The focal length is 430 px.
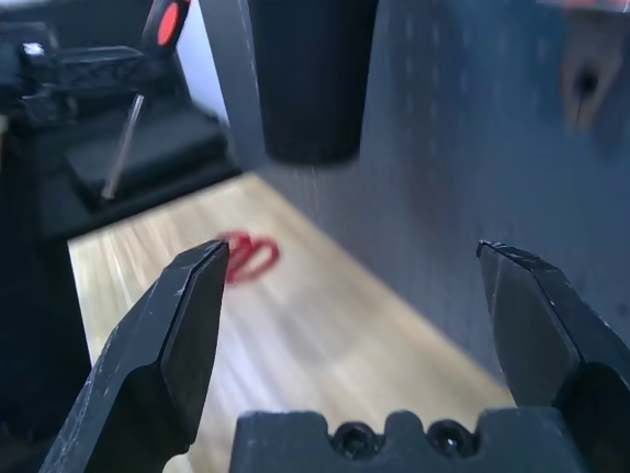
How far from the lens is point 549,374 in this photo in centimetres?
8.4

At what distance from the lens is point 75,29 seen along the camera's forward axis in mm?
1179

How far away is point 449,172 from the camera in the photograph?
0.299 metres

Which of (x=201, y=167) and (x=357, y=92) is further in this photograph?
(x=201, y=167)

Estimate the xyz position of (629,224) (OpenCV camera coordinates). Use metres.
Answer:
(0.149, -0.006, 0.202)

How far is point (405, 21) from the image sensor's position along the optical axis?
280mm

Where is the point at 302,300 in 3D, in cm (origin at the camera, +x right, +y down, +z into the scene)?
(-1.3, 6.6, 45.6)

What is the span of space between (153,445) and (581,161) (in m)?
0.222

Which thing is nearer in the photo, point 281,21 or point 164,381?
point 164,381

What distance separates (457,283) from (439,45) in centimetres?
17.5

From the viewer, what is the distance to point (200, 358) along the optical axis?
0.099m

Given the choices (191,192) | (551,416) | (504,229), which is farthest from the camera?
(191,192)

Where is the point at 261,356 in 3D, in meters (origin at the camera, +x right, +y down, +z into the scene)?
(-0.049, 0.110, 0.402)

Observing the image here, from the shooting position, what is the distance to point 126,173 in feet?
2.926

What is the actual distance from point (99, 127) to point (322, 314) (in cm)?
109.0

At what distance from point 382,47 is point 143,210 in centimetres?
71.8

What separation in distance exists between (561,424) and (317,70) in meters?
0.207

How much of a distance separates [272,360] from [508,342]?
0.318 m

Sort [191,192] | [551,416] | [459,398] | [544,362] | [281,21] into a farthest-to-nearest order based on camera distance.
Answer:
[191,192] → [459,398] → [281,21] → [544,362] → [551,416]

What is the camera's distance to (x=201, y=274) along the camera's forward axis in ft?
0.339

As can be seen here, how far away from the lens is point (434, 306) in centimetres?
37.9

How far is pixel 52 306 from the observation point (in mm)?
859

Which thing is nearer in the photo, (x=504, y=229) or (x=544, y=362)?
(x=544, y=362)
